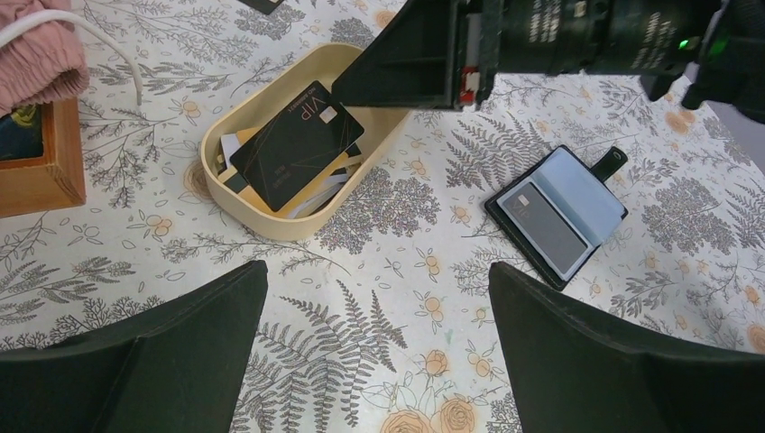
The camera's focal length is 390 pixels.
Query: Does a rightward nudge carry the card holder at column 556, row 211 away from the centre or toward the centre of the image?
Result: away from the centre
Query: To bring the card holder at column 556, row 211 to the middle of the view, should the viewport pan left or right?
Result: right
